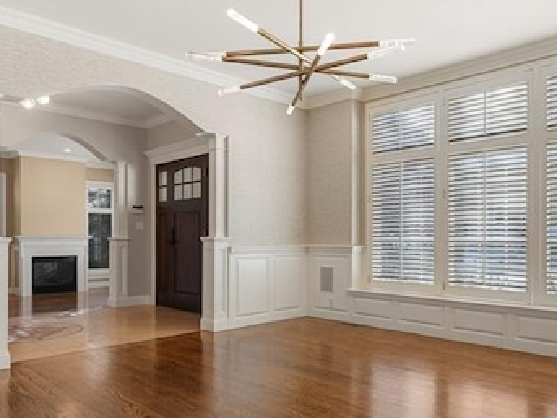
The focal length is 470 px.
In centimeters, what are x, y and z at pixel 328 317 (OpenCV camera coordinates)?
(70, 151, 636)

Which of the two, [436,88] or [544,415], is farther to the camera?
[436,88]

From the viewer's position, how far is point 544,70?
4676 millimetres

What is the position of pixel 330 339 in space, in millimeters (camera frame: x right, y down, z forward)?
(585, 1458, 5136)

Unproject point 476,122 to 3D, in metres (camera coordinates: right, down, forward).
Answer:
(2.19, -0.93, 5.18)

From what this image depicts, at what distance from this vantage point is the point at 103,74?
4.90 m

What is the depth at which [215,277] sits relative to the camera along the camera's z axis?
18.9ft

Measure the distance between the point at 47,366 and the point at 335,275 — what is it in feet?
11.7

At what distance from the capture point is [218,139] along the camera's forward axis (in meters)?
5.89

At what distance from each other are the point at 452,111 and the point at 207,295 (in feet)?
11.9

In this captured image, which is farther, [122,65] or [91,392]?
[122,65]

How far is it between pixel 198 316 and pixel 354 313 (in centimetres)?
234

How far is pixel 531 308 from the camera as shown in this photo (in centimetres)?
446

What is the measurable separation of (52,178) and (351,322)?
6.92 m

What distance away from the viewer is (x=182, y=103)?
5525mm

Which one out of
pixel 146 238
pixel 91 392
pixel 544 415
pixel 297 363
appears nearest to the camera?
pixel 544 415

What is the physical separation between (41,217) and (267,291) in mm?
5694

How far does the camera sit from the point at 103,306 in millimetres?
7813

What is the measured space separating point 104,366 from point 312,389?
6.25 ft

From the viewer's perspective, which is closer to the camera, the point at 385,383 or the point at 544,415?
the point at 544,415

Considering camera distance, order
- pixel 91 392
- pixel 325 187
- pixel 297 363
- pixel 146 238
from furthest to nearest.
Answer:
pixel 146 238, pixel 325 187, pixel 297 363, pixel 91 392

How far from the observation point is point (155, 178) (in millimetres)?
8193

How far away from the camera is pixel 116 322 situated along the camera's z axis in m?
6.32
